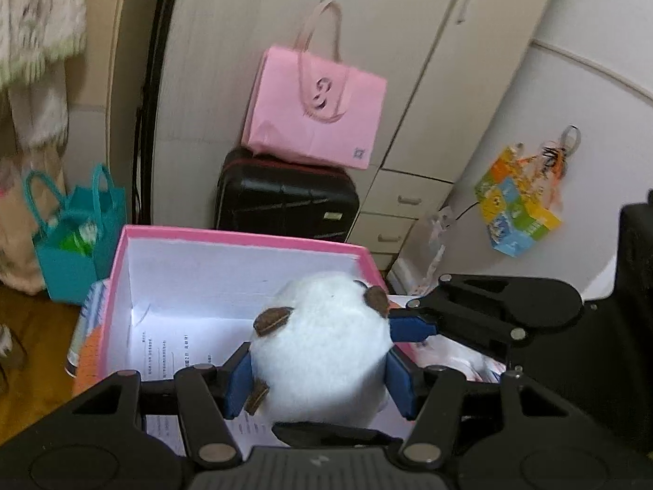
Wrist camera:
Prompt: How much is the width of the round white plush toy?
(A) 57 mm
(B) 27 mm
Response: A

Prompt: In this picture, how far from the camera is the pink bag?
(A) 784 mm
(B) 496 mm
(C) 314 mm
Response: A

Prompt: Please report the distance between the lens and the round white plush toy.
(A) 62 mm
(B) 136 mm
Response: B

